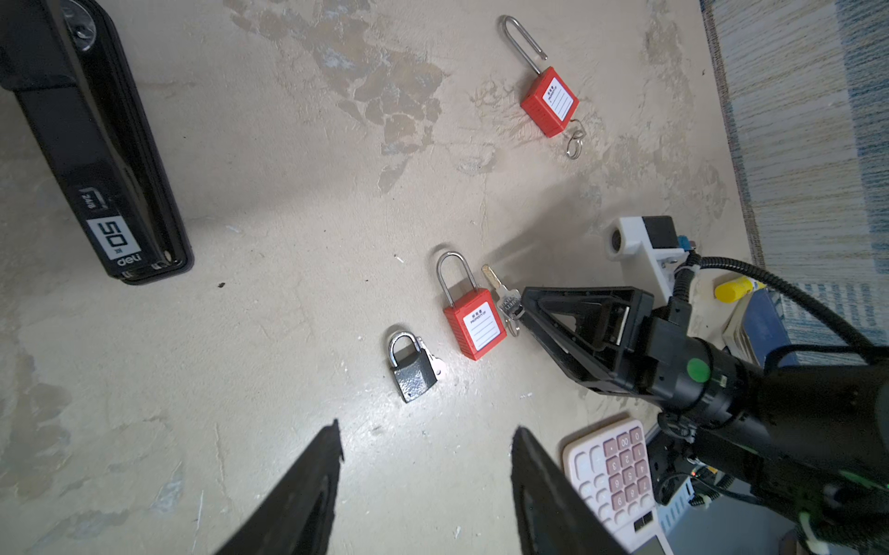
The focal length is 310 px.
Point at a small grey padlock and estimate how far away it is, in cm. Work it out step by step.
Pixel: (413, 370)
Endpoints: (394, 370), (430, 356)
Size in the image = √((430 - 394)² + (370 - 356)²) = 39 px
Actual size ≈ 3.1 cm
Distance from the camera = focal length × actual size / size in the image = 310 × 3.1 / 39 = 24.6 cm
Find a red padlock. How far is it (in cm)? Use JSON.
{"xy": [476, 326], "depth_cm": 26.2}
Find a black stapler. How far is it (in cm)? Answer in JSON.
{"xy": [96, 144], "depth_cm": 14.7}
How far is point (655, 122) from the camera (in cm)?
39.7
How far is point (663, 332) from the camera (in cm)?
20.7
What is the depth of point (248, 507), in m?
0.212
